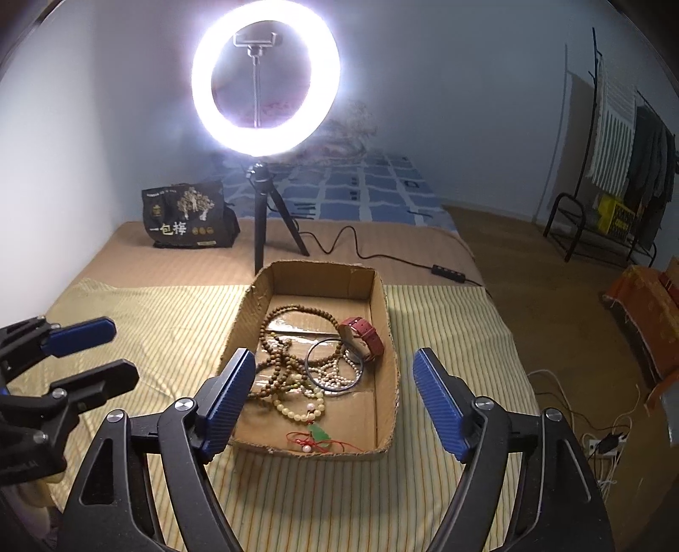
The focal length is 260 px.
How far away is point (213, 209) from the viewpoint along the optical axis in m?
0.48

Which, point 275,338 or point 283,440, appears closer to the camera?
point 283,440

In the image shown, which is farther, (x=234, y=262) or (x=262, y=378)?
(x=234, y=262)

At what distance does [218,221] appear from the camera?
0.49m

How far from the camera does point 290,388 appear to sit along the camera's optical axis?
26.9 cm

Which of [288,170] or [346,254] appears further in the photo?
[288,170]

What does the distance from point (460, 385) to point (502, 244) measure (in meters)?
1.51

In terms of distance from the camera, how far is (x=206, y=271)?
46.5cm

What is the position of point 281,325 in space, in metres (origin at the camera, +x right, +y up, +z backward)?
(-0.073, -0.060, -0.356)

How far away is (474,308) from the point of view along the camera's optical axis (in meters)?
0.39

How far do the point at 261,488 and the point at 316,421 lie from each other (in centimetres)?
9.7

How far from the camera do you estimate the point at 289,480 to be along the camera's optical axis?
0.666 ft

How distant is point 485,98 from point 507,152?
1.303 ft

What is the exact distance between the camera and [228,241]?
0.53m

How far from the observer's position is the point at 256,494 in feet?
0.61

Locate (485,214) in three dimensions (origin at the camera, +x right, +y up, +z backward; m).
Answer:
(1.076, 0.481, -1.590)

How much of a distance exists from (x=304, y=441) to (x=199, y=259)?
426 millimetres

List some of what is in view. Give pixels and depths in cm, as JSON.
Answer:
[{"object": "jewelry", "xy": [310, 373], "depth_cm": 30.4}, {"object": "cardboard box", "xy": [384, 323], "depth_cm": 30.6}]
